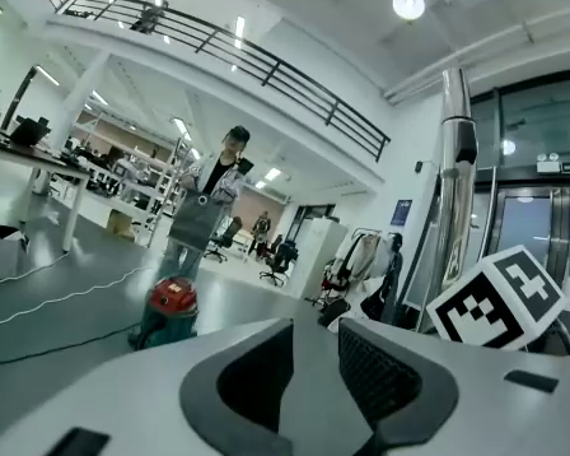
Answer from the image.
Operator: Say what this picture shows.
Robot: A wide, tilted view of a large indoor workspace, with a person standing on a grey floor and dark gripper jaws in the foreground.
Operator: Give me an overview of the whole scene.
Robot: This is a bright, high-ceilinged workspace with a railed upper level, desks on the left and office chairs further back. A person stands holding a large grey item near a red and dark green machine on the floor. Clothes hang on a rack towards the right, near a white cube with black square patterns, and gripper jaws fill the bottom of the view.
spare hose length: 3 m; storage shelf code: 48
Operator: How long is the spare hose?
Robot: The spare hose is 3 m long.
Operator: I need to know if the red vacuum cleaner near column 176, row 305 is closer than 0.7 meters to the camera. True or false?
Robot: false
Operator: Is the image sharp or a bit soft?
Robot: It is a bit soft, with little fine detail in the background.
